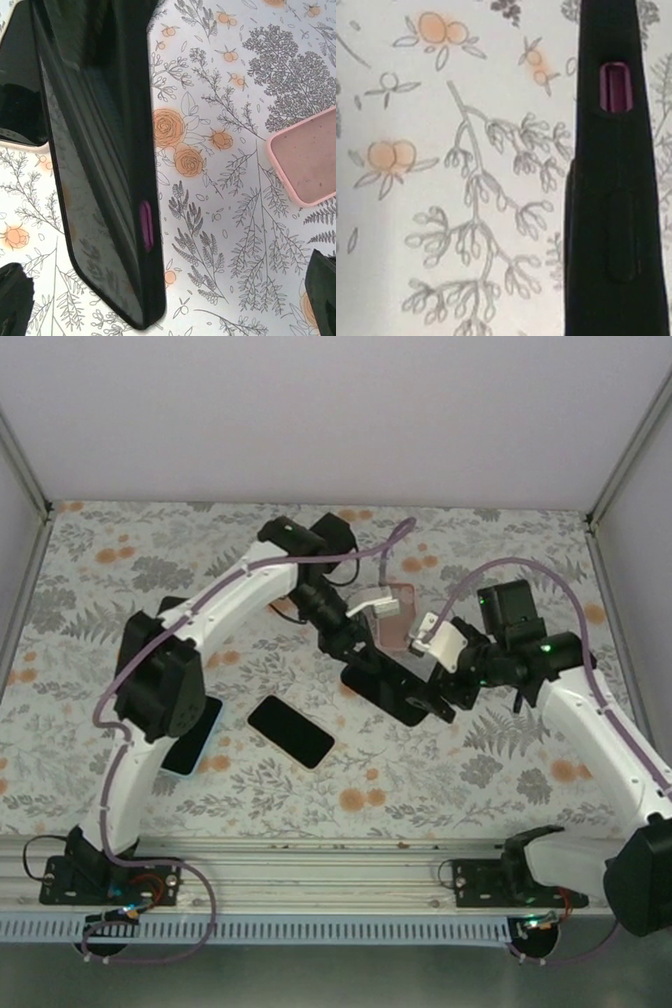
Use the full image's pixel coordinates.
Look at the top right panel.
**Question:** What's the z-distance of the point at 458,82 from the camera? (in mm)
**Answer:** 289 mm, roughly.

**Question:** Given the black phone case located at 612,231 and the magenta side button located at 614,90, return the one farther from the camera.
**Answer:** I'd go with the magenta side button.

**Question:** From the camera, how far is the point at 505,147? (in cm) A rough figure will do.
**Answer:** Roughly 29 cm.

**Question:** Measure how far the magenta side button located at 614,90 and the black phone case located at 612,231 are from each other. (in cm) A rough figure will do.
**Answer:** Somewhere around 4 cm.

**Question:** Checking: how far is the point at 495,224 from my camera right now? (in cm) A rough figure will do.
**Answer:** 28 cm.

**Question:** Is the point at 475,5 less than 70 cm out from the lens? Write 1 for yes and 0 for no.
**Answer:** 1

